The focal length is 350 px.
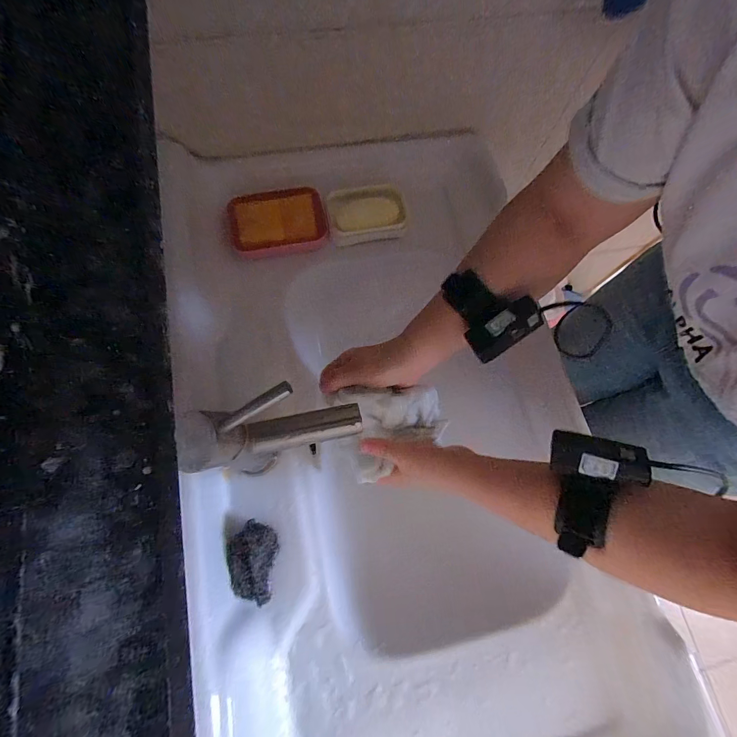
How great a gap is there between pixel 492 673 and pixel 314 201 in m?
0.613

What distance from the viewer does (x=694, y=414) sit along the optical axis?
43.6cm

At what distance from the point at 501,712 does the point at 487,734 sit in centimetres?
2.4

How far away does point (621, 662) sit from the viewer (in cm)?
37.8

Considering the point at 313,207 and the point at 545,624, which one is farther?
the point at 313,207

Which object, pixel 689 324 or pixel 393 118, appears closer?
pixel 689 324

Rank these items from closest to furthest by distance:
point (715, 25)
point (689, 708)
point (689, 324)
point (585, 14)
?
point (715, 25)
point (689, 324)
point (689, 708)
point (585, 14)

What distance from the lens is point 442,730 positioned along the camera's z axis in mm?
358

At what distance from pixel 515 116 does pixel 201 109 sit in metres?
0.457

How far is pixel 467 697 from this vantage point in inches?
14.54

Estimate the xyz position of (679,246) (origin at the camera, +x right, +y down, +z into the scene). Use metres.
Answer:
(0.227, -0.089, 0.255)

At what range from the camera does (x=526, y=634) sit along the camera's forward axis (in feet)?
1.299

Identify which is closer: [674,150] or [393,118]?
[674,150]

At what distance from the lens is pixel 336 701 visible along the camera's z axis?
360 millimetres

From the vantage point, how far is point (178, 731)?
0.128 m

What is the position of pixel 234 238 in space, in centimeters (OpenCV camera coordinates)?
(-17.9, -17.4, 46.8)

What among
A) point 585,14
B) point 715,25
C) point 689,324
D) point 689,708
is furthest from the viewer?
point 585,14

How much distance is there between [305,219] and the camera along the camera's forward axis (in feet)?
1.593

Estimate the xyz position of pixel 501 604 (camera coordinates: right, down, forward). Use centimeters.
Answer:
(15.0, 26.9, 39.7)

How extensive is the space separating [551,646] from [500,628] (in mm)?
60

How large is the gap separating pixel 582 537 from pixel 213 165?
62.7 cm

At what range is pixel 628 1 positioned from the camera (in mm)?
389

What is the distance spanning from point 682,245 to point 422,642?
44.2 cm
